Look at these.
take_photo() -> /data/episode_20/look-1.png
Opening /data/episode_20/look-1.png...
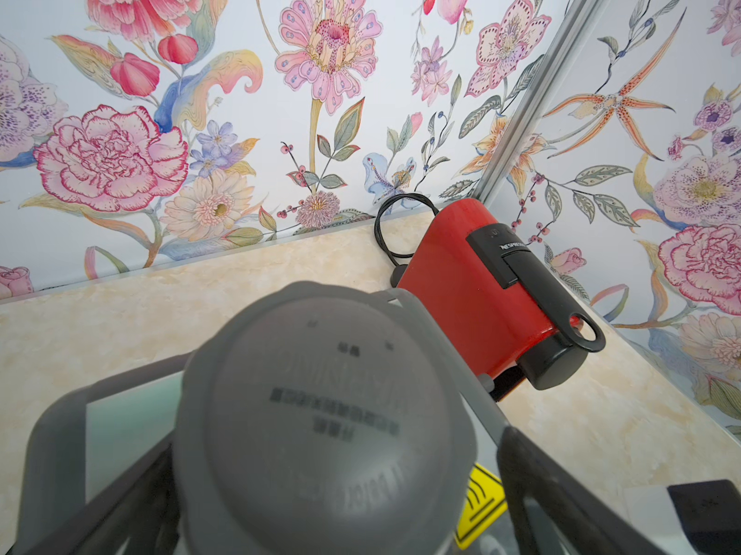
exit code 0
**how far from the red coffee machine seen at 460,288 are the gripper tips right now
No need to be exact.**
0.29m

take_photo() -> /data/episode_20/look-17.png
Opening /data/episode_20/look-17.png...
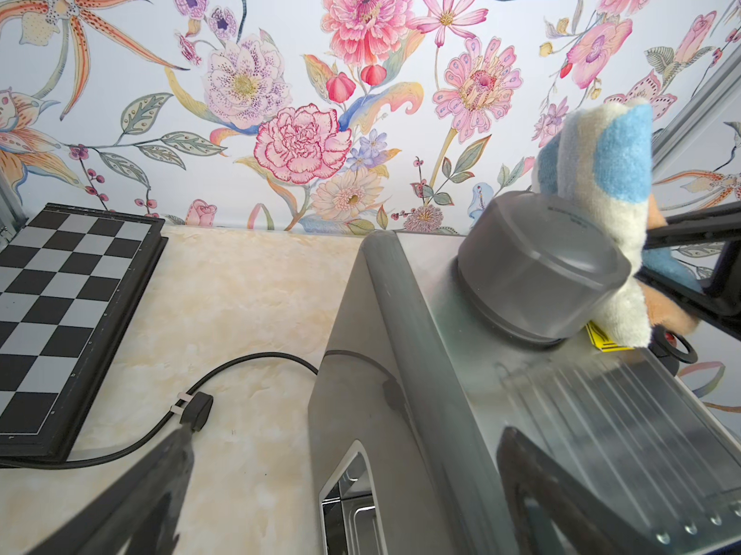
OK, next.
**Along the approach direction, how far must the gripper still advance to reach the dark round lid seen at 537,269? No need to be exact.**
0.06m

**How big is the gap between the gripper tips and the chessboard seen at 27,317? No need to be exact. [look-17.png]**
0.42m

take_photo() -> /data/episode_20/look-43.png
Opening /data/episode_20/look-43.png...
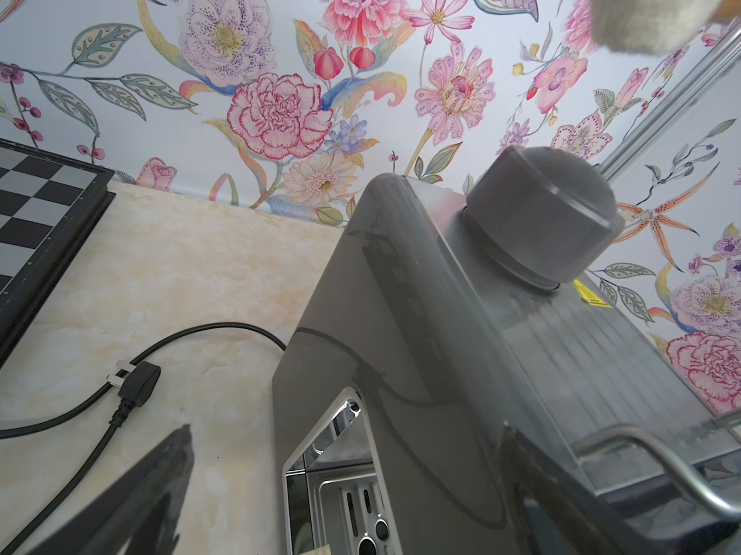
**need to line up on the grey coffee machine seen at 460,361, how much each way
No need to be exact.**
0.04m right, 0.01m up

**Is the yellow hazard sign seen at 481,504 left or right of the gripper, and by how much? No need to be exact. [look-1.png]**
0.04m right

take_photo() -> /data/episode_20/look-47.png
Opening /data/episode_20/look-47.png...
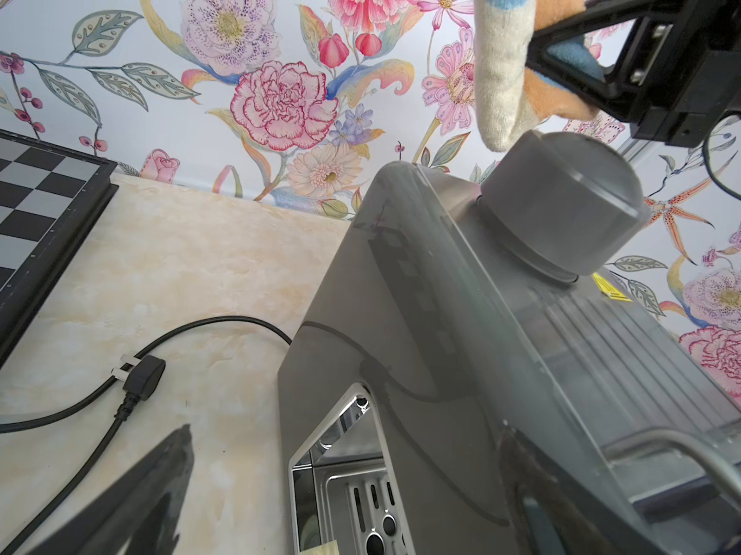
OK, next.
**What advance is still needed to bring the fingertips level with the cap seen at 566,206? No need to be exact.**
0.07m

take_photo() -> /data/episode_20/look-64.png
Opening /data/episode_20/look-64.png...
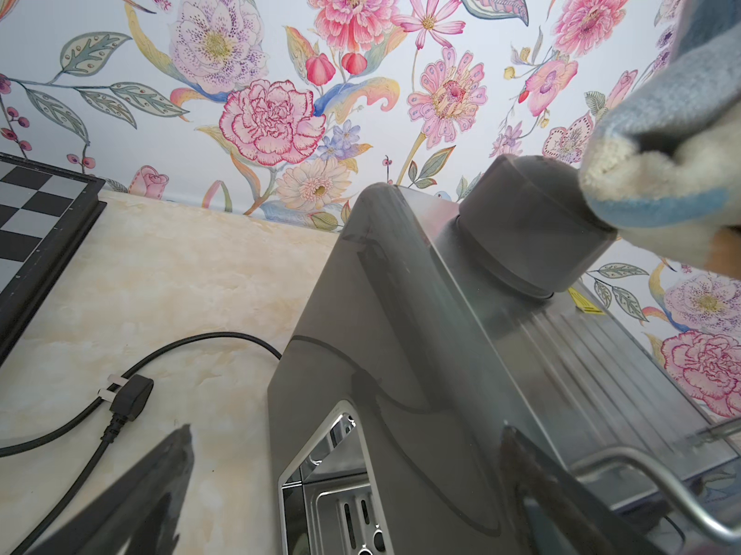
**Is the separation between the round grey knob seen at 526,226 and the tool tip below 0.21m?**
yes

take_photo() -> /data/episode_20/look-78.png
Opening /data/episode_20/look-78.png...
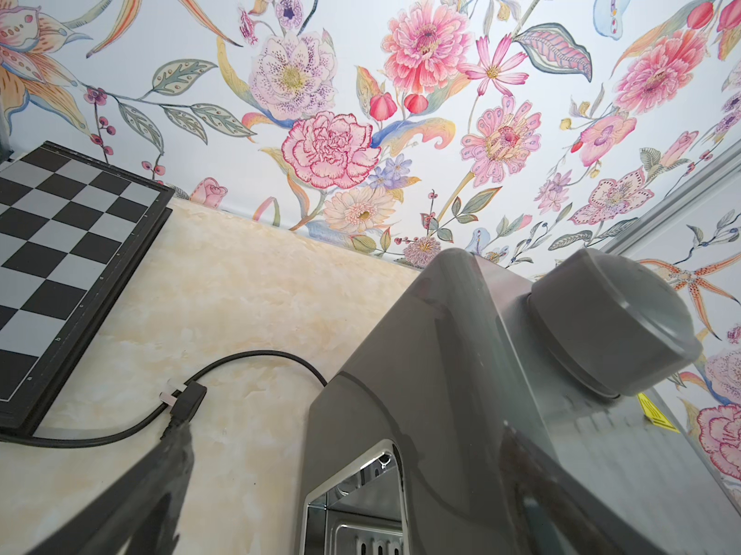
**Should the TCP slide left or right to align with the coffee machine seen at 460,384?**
right

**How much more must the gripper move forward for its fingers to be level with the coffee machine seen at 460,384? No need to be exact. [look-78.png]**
0.05m

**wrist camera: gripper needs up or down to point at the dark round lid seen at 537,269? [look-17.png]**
up

